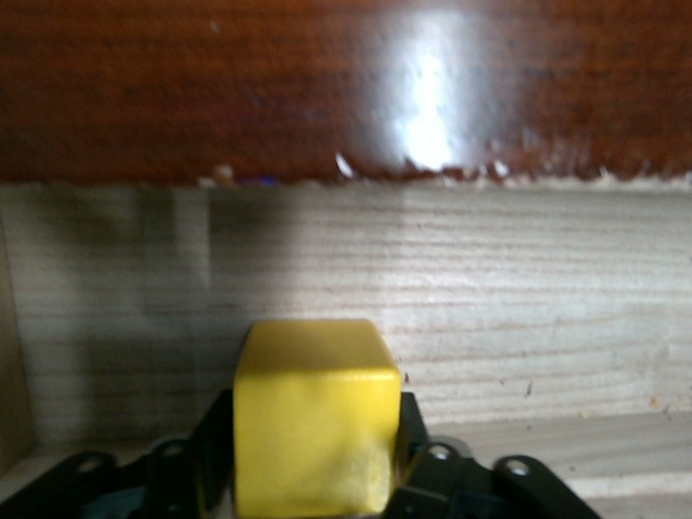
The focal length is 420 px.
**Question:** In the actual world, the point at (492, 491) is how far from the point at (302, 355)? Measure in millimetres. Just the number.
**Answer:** 65

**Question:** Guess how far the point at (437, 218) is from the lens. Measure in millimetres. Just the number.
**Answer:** 169

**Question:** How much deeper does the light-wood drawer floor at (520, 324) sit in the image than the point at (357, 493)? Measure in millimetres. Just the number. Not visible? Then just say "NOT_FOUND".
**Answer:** 56

